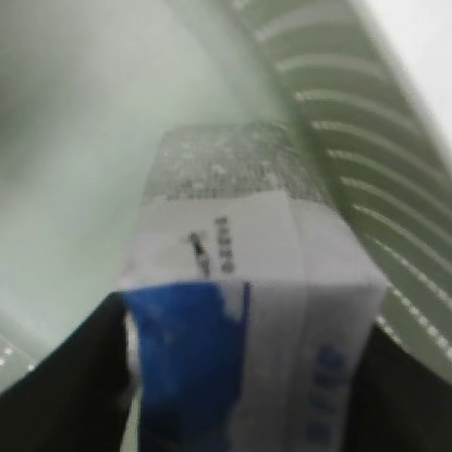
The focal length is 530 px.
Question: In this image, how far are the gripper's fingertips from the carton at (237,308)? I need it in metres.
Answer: 0.039 m

